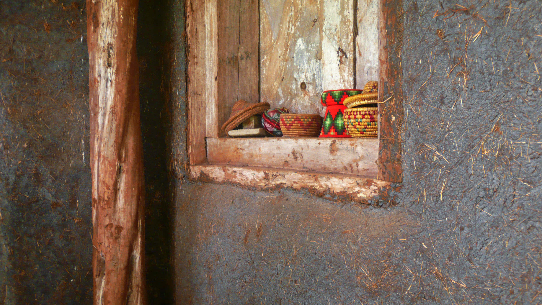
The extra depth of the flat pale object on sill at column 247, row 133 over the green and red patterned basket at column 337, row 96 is 19.0 cm.
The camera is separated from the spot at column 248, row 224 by 115.6 cm.
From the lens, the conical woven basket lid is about 132.1 cm away.
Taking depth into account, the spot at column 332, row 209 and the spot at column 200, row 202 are 55.3 cm apart.
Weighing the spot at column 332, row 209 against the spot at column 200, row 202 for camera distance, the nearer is the spot at column 332, row 209.
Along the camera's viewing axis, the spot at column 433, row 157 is 76.1 cm out.
